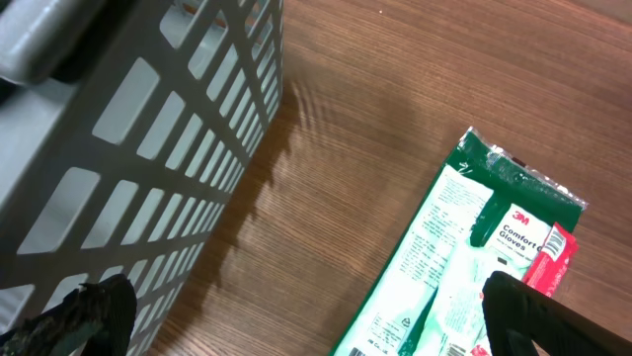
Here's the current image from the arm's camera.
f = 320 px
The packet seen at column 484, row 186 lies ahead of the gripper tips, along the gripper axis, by 214 mm.
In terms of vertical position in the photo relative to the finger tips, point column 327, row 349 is further down.
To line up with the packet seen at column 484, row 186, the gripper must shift right.
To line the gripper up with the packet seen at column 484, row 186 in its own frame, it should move 168 mm to the right and 75 mm down.
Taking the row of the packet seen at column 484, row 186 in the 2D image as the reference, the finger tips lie below it.
